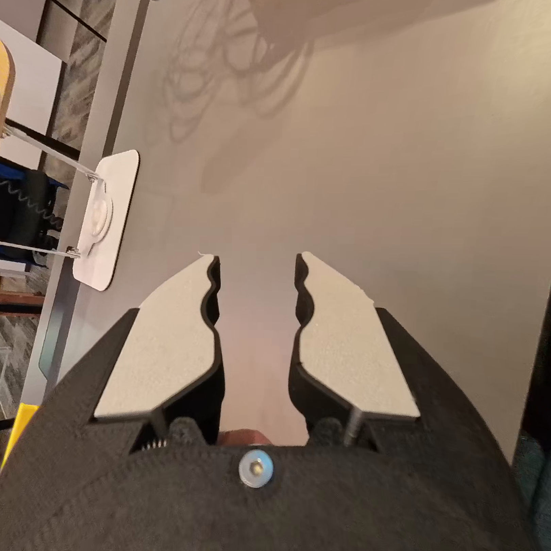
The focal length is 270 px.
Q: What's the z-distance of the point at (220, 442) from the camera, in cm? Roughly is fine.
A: 23 cm
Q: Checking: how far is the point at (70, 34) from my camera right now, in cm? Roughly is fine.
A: 368 cm
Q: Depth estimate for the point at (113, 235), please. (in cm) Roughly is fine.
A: 41 cm
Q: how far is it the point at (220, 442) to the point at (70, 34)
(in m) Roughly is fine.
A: 5.69 m
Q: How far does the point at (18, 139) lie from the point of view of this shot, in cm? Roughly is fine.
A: 332 cm
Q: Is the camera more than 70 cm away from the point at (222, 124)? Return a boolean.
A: False
